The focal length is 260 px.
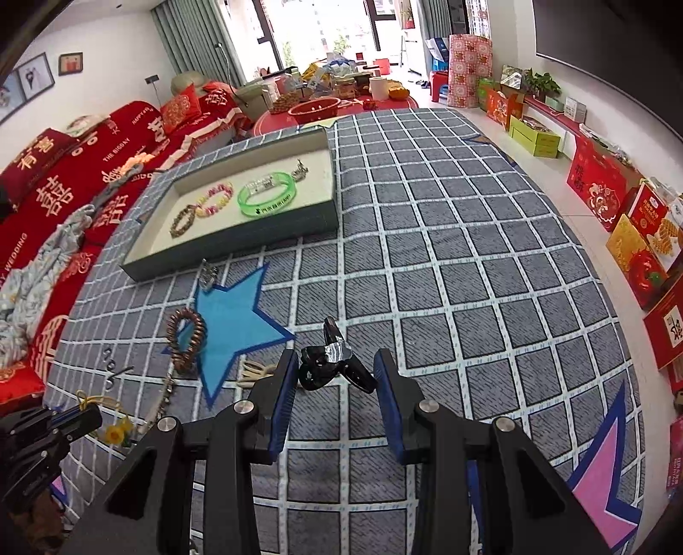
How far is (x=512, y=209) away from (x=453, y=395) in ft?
0.674

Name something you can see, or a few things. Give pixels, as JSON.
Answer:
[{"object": "silver band", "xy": [332, 357]}]

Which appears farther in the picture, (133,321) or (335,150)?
(335,150)

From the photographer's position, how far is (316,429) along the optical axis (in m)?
0.150

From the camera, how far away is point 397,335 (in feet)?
0.583

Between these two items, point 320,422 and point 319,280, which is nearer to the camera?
point 320,422

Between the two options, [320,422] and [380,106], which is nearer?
[320,422]

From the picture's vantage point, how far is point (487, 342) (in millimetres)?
158

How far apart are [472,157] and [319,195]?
218mm

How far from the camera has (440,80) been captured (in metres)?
1.799

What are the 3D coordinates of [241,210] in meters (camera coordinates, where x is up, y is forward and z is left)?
(0.102, 0.305, 0.116)

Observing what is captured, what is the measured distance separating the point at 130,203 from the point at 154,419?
1166 mm

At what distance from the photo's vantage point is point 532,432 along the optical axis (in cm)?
11.4

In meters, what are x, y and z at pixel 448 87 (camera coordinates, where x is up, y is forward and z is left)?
(1.948, 1.759, -1.083)

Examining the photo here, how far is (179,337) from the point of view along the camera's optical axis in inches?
8.55

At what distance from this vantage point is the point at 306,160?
1.164ft

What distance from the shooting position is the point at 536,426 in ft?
0.377
